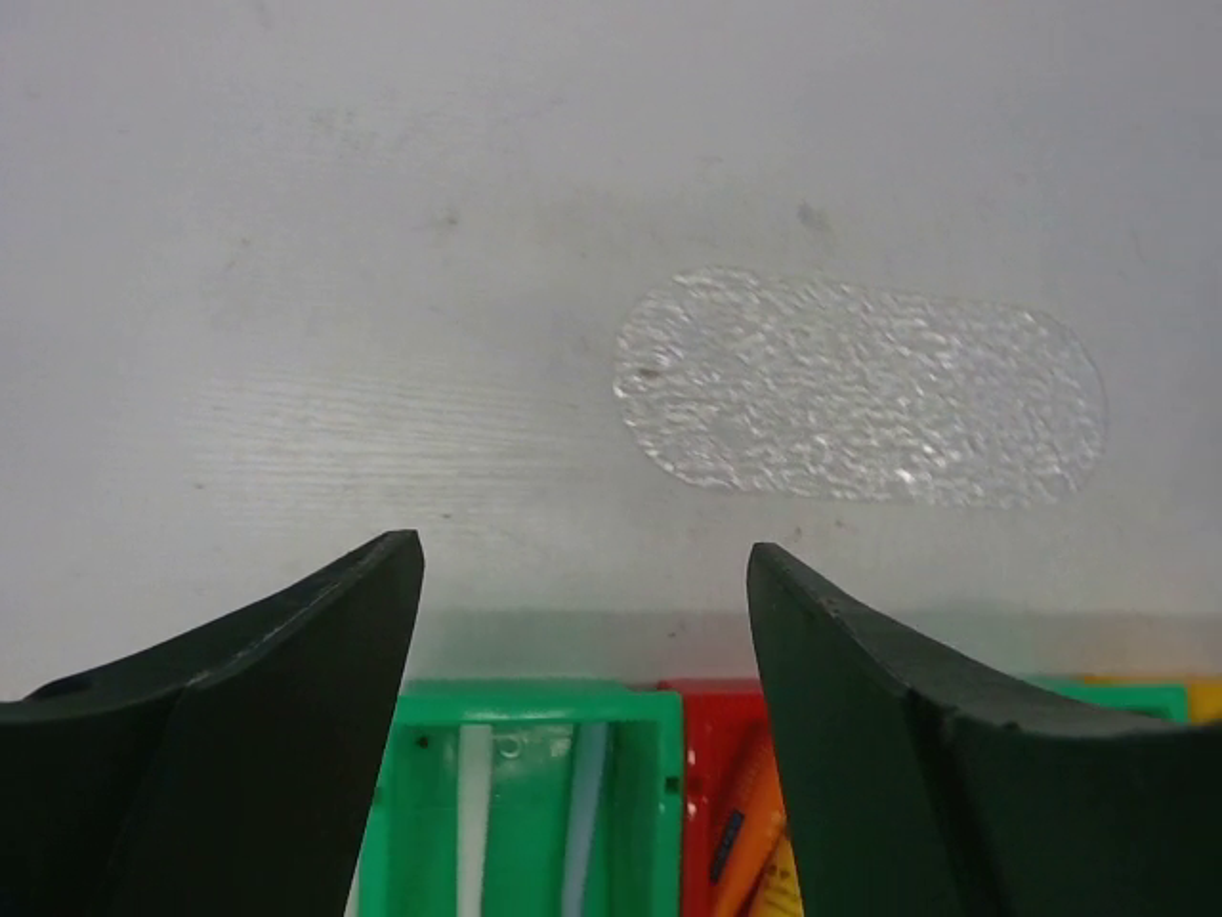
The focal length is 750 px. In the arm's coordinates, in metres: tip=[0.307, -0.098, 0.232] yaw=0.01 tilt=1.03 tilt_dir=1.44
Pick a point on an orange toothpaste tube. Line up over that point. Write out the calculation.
Orange toothpaste tube: at (753, 826)
Where the gripper would land: (500, 557)
Gap right in the picture ≈ 0.113 m
Gap up in the picture ≈ -0.119 m
Picture right, in the arm's axes = (cos(yaw), sin(yaw)) = (cos(0.01), sin(0.01)) = (1.000, 0.010)
Picture up, in the arm's axes = (-sin(yaw), cos(yaw)) = (-0.010, 1.000)
Move = gap right · picture right + gap up · picture up = 0.113 · (1.000, 0.010) + (-0.119) · (-0.010, 1.000) = (0.114, -0.118) m
New position = tip + move = (0.307, -0.098) + (0.114, -0.118) = (0.421, -0.216) m
Distance to move = √(0.114² + (-0.118)²) = 0.164 m
Lined up to begin with (within 0.02 m)? 0.164 ≥ 0.02, so no
